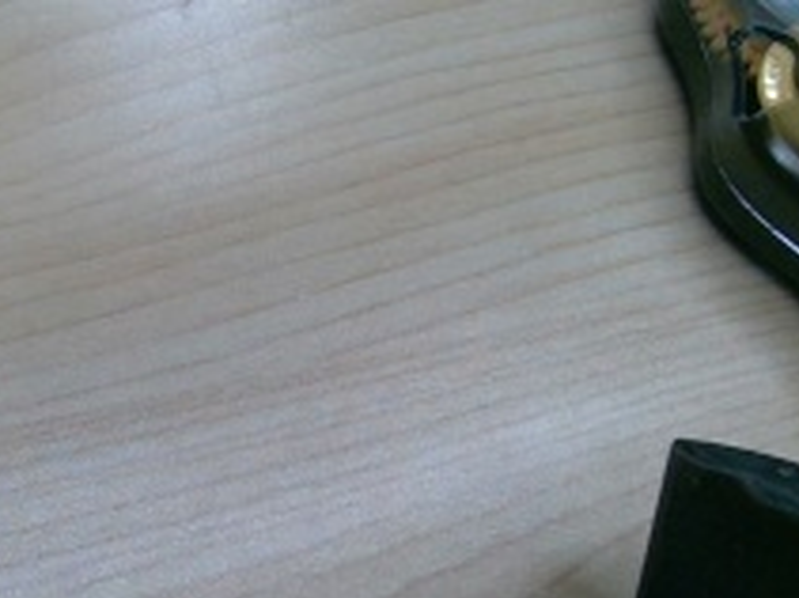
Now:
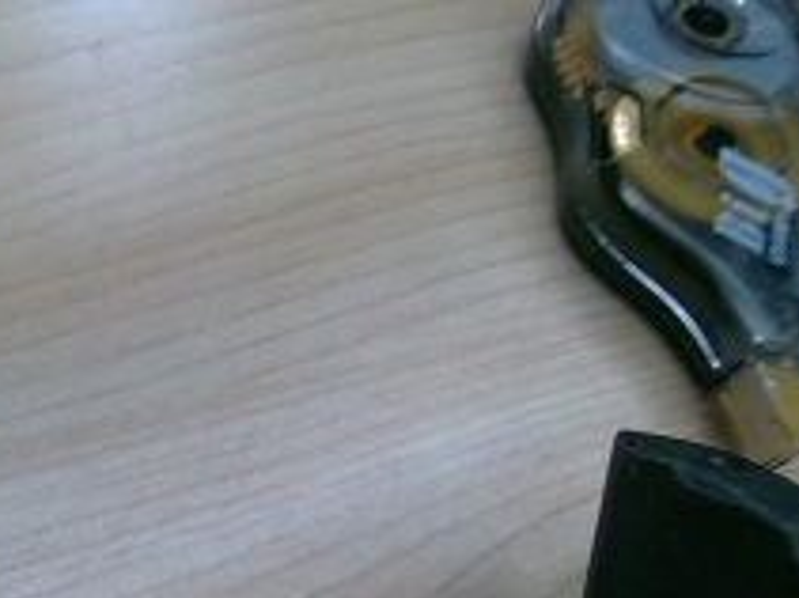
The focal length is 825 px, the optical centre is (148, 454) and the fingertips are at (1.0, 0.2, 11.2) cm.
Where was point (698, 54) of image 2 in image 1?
out of view
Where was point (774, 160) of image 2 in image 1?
out of view
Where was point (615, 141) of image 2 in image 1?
[764, 94]
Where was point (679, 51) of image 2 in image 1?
out of view
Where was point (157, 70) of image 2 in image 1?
[249, 27]
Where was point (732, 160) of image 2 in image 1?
out of view
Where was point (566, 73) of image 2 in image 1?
[706, 21]
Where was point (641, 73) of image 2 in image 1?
[798, 16]
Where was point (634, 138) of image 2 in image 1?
[787, 89]
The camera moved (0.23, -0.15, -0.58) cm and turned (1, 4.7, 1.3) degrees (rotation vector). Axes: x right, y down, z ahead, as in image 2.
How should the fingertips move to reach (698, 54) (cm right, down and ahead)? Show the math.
In image 1: out of view, so can't triangulate
Depth ~ 13.3 cm
Right of the camera = (x - centre x) * depth / focal length = (698 - 148) * 13.3 / 825 = 8.9 cm
Down from the camera = (y - centre y) * depth / focal length = (54 - 454) * 13.3 / 825 = -6.4 cm
Offset = (right, down, depth) - fingertips = (8.9, -6.4, 13.3) - (1.0, 0.2, 11.2) = (7.9, -6.6, 2.1) cm
Between the fingers? no
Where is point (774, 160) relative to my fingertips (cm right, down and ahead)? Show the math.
In image 1: out of view, so can't triangulate
Depth ~ 12.4 cm
Right of the camera = (x - centre x) * depth / focal length = (774 - 148) * 12.4 / 825 = 9.4 cm
Down from the camera = (y - centre y) * depth / focal length = (160 - 454) * 12.4 / 825 = -4.4 cm
Offset = (right, down, depth) - fingertips = (9.4, -4.4, 12.4) - (1.0, 0.2, 11.2) = (8.4, -4.6, 1.2) cm
Between the fingers? no
